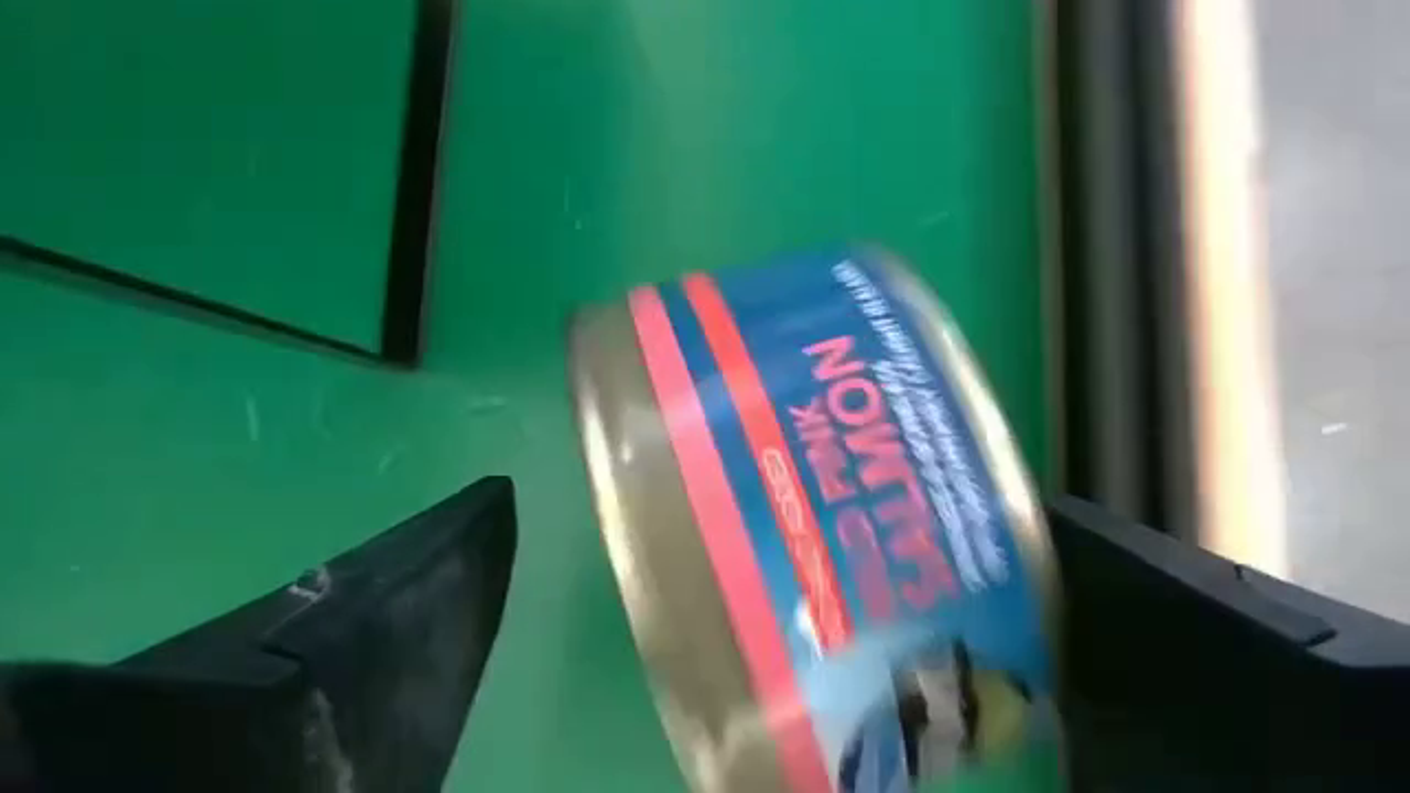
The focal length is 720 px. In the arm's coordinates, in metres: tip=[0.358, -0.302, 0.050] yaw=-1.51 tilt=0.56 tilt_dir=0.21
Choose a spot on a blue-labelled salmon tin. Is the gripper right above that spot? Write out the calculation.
Blue-labelled salmon tin: at (816, 549)
Spot straight below the gripper: (773, 519)
Error right in the image ≈ 0.004 m
Error up in the image ≈ -0.004 m
Image right, in the arm's axes = (cos(yaw), sin(yaw)) = (cos(-1.51), sin(-1.51)) = (0.061, -0.998)
Image up, in the arm's axes = (-sin(yaw), cos(yaw)) = (0.998, 0.061)
Move = error right × image right + error up × image up = 0.004 × (0.061, -0.998) + (-0.004) × (0.998, 0.061) = (-0.004, -0.004) m
New position = tip + move = (0.358, -0.302) + (-0.004, -0.004) = (0.354, -0.306) m
Distance to move = √((-0.004)² + (-0.004)²) = 0.006 m
Lined up (within 0.02 m)? 0.006 < 0.02, so yes
